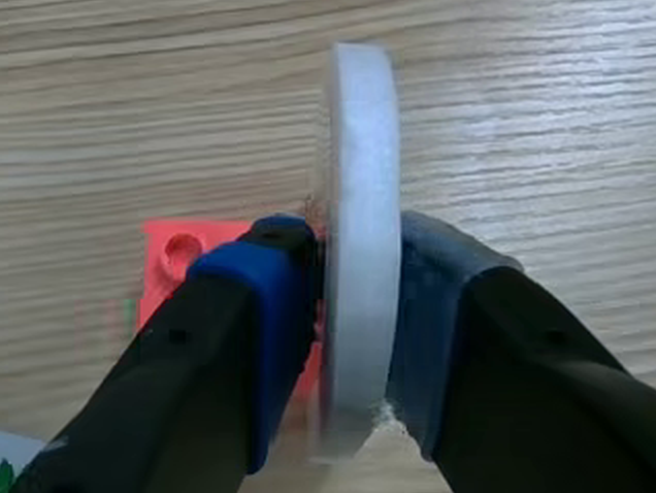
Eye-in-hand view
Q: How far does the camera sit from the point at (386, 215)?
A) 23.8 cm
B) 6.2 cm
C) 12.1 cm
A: C
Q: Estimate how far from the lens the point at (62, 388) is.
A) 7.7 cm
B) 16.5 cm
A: B
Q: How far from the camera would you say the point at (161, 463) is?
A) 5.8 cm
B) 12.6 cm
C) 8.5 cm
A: C
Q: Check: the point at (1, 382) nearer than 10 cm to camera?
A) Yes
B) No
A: B
